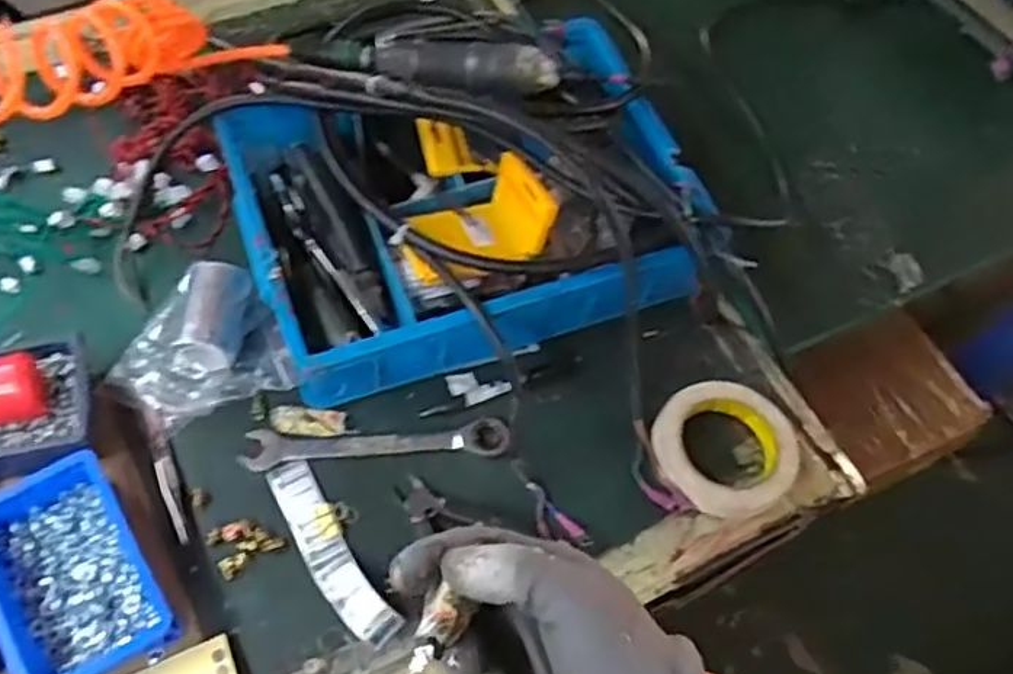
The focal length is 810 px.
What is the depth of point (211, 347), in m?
0.633
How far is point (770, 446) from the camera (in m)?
0.626
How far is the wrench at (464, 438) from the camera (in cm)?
63.3
